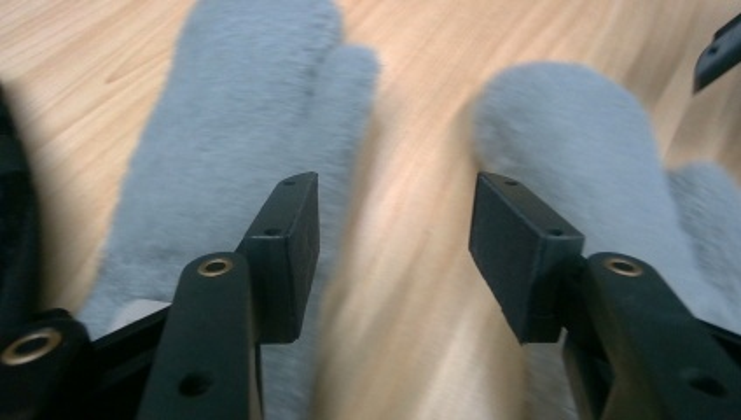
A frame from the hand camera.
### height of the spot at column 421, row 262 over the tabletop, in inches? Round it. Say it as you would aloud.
Zero inches.

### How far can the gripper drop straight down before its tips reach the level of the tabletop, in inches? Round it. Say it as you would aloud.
Two inches.

